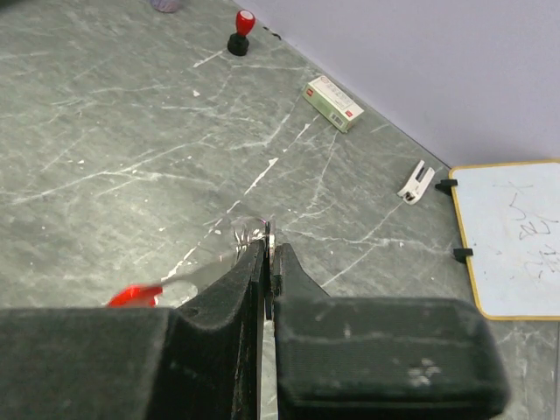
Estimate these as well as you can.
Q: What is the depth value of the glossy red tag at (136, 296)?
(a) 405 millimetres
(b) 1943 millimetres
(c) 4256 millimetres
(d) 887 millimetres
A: (a)
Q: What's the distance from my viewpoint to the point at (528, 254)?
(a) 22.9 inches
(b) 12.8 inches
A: (a)
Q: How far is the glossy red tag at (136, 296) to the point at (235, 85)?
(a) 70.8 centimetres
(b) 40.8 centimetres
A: (b)
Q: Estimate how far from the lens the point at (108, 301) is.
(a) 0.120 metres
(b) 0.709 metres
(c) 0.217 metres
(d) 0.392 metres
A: (d)
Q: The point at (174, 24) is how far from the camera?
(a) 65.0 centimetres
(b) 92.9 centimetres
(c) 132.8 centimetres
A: (a)
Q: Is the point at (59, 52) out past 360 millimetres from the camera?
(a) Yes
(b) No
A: (a)
